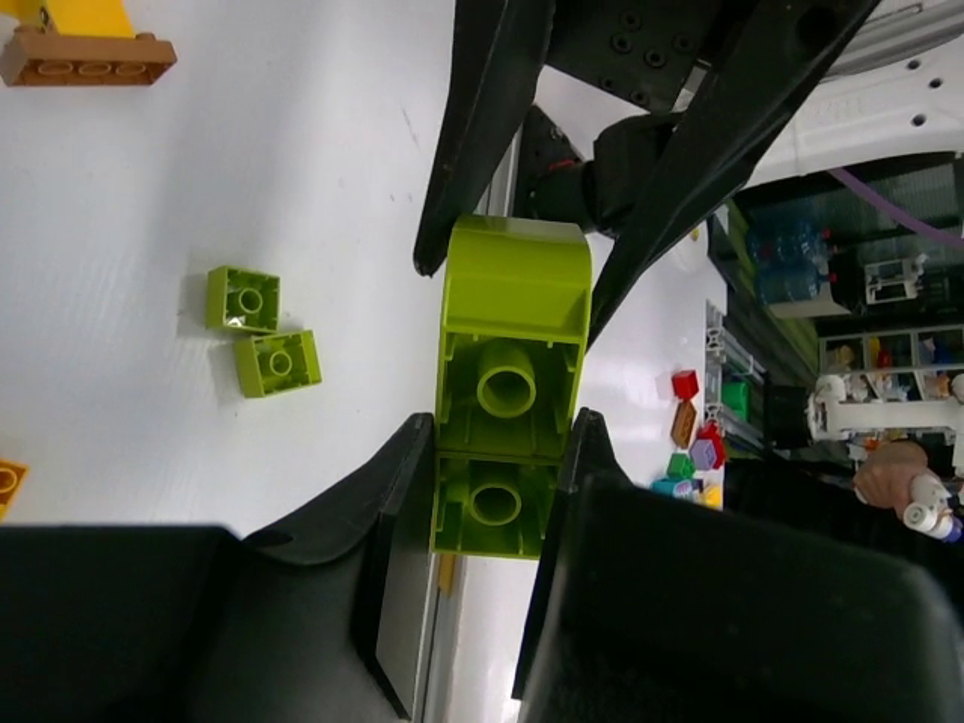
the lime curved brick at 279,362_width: 3.1 cm.
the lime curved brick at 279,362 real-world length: 4.3 cm.
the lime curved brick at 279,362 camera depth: 32.7 cm.
